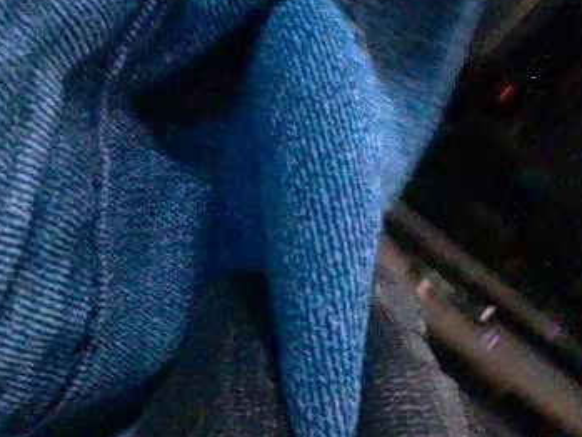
| nearer of point 205,246 and point 301,124 | Point 301,124 |
| Euclidean point 280,44–point 301,124 | 1.1 cm |
| point 255,14 z-depth | 8.5 cm |
| camera depth of point 129,227 | 9.2 cm |
| point 94,127 observed depth | 8.4 cm |
| camera range to point 244,294 | 7.5 cm |
